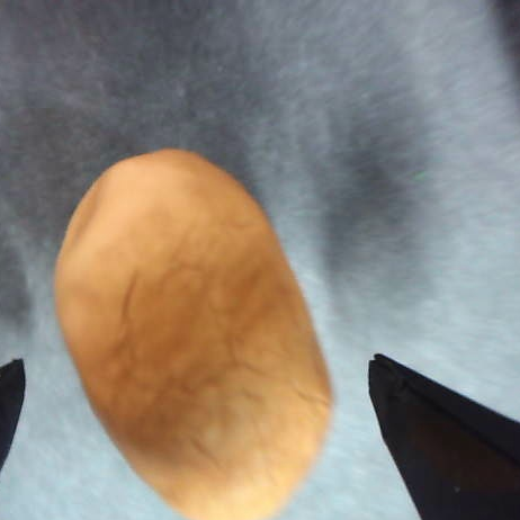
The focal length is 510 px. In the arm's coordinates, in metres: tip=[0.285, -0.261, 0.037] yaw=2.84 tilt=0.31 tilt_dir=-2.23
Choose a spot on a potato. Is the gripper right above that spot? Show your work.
Potato: at (193, 339)
Going straight down, the gripper lands at: (198, 374)
Gap right in the image ≈ -0.004 m
Gap up in the image ≈ 0.013 m
Image right, in the arm's axes = (cos(yaw), sin(yaw)) = (cos(2.84), sin(2.84)) = (-0.955, 0.297)
Image up, in the arm's axes = (-sin(yaw), cos(yaw)) = (-0.297, -0.955)
Move = gap right × image right + gap up × image up = -0.004 × (-0.955, 0.297) + 0.013 × (-0.297, -0.955) = (0.000, -0.014) m
New position = tip + move = (0.285, -0.261) + (0.000, -0.014) = (0.285, -0.275) m
Length of the move = √(0.000² + (-0.014)²) = 0.014 m
Lined up (within 0.02 m)? 0.014 < 0.02, so yes
